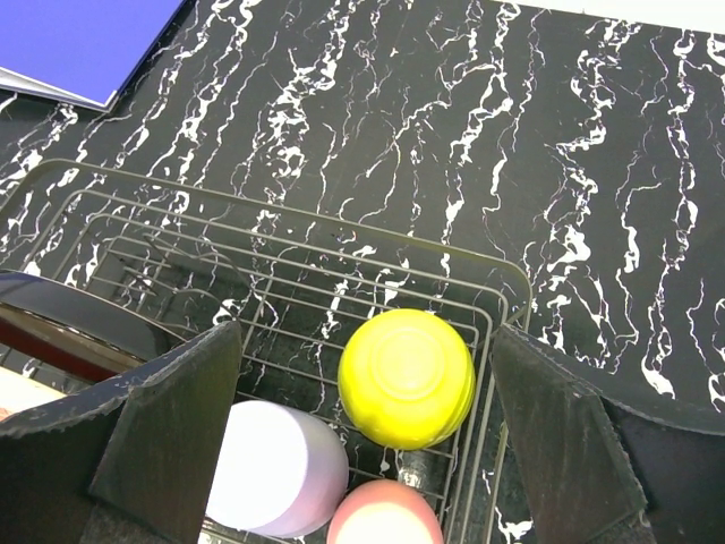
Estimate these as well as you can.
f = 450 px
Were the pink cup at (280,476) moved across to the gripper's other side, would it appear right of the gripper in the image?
yes
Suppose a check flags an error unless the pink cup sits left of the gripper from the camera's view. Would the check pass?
yes
